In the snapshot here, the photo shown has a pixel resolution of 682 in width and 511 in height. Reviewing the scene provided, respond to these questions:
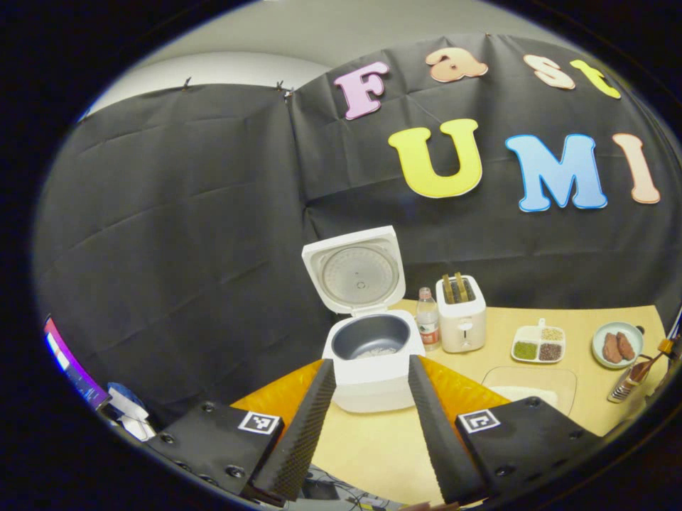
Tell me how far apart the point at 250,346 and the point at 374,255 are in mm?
771

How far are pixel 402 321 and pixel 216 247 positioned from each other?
0.81m

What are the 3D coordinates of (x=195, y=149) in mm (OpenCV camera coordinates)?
(-711, -559, 791)

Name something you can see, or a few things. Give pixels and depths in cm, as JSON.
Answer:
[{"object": "white toaster", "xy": [460, 316], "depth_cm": 53.4}, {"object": "small bottle", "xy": [426, 323], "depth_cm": 61.0}, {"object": "white rice cooker", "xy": [369, 369], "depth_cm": 43.6}]

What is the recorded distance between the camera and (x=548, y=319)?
1.651 feet

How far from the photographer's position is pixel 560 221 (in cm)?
52.2

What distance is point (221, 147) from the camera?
0.90m

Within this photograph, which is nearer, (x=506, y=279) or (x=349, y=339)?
(x=349, y=339)

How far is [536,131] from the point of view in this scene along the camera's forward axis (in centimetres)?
45.6

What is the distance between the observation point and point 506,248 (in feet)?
2.32

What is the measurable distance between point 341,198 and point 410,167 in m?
0.41

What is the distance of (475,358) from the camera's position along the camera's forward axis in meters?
0.52

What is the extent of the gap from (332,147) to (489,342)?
3.971 ft

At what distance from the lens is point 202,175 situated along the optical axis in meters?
0.83

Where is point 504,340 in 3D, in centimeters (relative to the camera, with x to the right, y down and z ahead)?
(50.9, 31.0, 53.3)

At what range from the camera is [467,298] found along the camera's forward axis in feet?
1.91

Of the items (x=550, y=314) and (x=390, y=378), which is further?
(x=550, y=314)

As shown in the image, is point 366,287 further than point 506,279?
No
